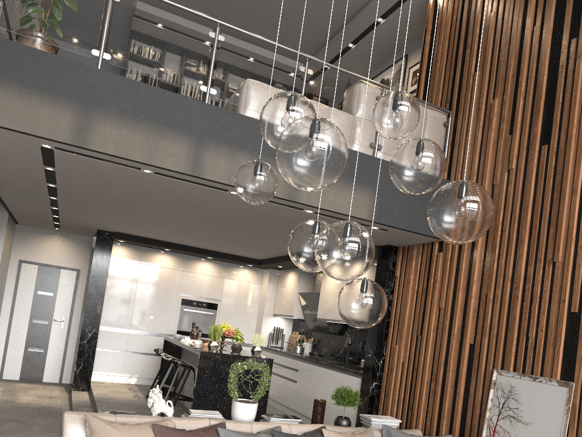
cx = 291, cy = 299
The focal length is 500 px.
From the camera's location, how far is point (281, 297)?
8.82 metres

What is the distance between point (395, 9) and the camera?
20.9 ft

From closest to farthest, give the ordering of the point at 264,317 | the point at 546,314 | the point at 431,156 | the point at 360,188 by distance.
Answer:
the point at 431,156 → the point at 546,314 → the point at 360,188 → the point at 264,317

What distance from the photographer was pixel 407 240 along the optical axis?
17.5ft

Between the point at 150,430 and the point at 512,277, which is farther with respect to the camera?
the point at 512,277

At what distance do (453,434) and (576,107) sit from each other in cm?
288

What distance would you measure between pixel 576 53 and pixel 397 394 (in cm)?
347

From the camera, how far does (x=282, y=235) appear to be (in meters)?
6.05

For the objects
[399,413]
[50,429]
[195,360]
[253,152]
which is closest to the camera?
[253,152]

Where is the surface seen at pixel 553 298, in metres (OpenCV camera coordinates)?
(2.01, -0.01, 3.81)

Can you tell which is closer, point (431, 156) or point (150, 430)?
point (431, 156)

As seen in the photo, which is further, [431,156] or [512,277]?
[512,277]

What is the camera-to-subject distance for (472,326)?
453 cm

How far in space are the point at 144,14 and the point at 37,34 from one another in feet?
2.63

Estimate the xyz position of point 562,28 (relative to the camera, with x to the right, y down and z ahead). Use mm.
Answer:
(2254, -2242, 4123)

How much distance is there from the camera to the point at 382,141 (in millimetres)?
4788

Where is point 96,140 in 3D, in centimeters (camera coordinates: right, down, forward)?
(-143, -117, 366)

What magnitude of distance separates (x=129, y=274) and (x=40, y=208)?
6.52ft

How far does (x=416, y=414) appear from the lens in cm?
503

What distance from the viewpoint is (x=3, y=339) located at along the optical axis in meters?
8.48

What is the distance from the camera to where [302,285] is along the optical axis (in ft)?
27.3

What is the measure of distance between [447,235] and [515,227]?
2782 mm

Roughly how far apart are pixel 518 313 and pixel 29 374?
794 cm
